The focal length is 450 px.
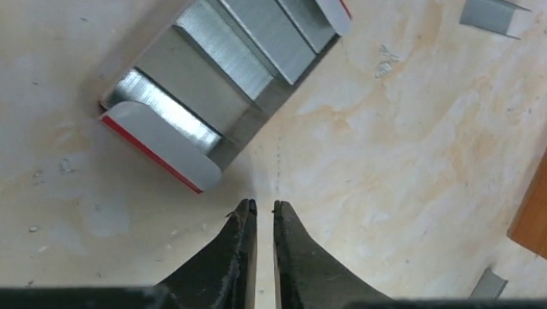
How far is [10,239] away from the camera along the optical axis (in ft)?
0.379

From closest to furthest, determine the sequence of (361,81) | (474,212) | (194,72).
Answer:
(194,72)
(361,81)
(474,212)

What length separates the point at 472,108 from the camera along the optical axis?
0.211m

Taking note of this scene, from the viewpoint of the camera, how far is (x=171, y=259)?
14.7cm

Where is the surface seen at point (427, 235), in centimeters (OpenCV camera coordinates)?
(7.9, 4.2, 23.2)

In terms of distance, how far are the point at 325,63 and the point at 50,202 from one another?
95 mm

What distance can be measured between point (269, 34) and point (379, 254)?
5.14 inches

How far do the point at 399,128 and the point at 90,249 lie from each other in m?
0.126

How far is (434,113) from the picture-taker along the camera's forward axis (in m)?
0.197

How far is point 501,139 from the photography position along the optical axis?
0.238 metres

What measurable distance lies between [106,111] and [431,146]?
0.148 metres

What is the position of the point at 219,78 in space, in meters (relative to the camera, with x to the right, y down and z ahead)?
(-0.016, -0.022, 0.129)

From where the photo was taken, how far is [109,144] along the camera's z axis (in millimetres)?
121

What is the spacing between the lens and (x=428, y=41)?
17.7 centimetres

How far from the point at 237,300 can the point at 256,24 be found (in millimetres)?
77

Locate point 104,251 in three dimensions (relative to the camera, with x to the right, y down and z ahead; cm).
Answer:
(-5.0, 2.9, 13.2)

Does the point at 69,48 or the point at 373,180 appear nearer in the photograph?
the point at 69,48

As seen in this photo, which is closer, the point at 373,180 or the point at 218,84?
the point at 218,84

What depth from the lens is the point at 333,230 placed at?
188 millimetres

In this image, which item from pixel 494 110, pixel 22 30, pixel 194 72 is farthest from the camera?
pixel 494 110

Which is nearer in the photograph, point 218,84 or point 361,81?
point 218,84

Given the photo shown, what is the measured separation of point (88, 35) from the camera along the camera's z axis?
0.354ft

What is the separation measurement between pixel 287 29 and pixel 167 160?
50mm
